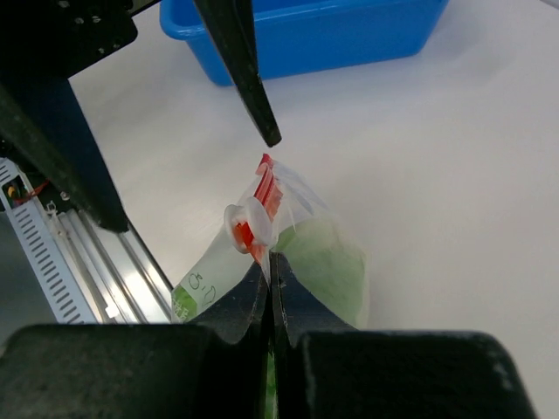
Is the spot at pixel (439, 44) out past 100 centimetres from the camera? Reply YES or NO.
NO

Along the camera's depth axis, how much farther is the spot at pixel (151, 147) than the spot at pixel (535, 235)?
10.7 centimetres

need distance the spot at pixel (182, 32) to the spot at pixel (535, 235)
48.0 centimetres

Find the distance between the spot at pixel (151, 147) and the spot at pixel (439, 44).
46.5 centimetres

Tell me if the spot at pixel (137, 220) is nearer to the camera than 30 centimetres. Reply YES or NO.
NO

